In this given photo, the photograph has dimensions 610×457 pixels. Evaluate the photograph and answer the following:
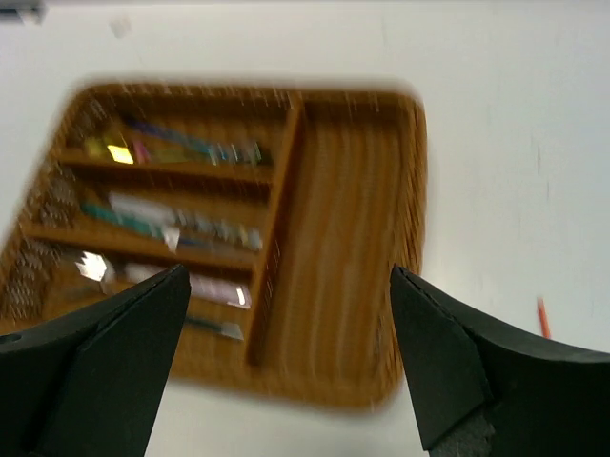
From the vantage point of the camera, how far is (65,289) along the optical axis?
40.1cm

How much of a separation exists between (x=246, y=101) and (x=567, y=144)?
0.333 meters

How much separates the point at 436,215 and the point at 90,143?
40.0 centimetres

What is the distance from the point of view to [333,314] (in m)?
0.351

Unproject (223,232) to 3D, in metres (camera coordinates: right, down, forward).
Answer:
(-0.086, -0.001, 0.392)

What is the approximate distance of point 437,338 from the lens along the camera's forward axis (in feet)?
0.322

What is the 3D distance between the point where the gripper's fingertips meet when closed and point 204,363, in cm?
20.3

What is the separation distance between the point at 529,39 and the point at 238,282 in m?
0.424

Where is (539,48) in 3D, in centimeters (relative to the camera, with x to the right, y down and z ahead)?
(26.5, -21.0, 41.6)

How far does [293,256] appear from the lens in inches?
14.80

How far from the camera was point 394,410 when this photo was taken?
32.3 centimetres

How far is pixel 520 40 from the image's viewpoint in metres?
0.424

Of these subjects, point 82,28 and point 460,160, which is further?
point 82,28

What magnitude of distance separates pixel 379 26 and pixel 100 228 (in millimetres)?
417

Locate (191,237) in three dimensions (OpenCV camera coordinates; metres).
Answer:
(-0.121, 0.004, 0.396)

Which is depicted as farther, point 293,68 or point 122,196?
point 293,68

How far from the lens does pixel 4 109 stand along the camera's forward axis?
1.729 feet

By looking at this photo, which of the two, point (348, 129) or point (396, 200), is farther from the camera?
point (348, 129)

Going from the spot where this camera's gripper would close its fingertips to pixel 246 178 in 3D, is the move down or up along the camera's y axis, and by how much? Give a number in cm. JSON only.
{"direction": "up", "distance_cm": 7.0}

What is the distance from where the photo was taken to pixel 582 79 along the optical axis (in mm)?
395

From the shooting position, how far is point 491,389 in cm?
7.0

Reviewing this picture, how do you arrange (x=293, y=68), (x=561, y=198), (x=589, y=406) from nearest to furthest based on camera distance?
(x=589, y=406) → (x=561, y=198) → (x=293, y=68)

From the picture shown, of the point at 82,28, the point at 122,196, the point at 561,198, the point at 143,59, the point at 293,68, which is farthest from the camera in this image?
the point at 82,28

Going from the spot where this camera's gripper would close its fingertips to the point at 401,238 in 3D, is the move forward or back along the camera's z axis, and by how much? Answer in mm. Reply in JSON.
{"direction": "forward", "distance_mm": 171}

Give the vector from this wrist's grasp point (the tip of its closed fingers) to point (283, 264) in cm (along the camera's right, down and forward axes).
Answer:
(-1.6, 1.3, 22.5)

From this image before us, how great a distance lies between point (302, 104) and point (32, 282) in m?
0.336

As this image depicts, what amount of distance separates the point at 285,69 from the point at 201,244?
0.246 metres
